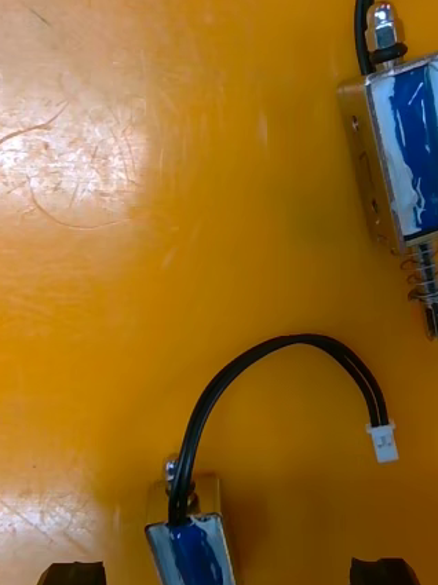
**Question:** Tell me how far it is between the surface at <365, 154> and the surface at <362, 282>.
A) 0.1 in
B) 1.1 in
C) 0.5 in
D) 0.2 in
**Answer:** B

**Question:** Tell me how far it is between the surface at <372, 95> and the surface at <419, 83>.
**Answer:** 0.3 in

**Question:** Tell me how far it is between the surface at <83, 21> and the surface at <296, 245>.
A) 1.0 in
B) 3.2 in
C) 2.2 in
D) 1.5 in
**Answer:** C

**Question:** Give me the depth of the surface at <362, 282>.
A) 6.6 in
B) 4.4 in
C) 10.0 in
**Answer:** B

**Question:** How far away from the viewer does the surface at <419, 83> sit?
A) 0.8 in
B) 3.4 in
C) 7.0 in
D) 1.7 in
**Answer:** B

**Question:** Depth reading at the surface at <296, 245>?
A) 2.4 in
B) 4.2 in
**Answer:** B

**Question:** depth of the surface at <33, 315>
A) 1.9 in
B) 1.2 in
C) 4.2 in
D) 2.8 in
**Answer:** C

